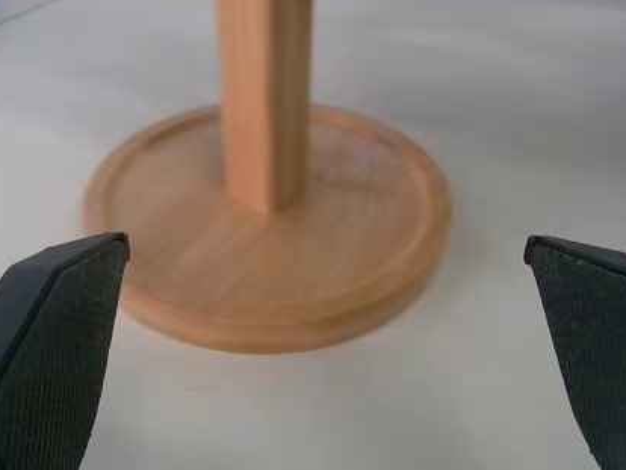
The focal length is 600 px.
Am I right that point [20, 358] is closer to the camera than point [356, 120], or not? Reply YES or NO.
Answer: YES
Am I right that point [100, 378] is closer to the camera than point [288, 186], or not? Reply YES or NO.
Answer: YES
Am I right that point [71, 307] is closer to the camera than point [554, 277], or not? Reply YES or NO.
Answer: YES
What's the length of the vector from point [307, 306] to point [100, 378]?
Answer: approximately 9 centimeters
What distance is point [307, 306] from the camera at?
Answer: approximately 17 centimeters
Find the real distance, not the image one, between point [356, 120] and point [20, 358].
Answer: approximately 20 centimeters
